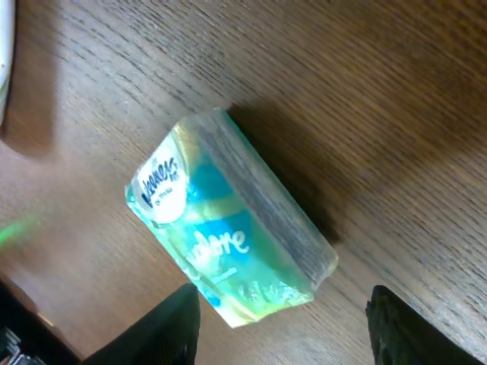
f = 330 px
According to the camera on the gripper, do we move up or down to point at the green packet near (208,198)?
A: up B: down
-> A
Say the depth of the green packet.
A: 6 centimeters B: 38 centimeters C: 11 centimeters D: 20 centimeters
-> C
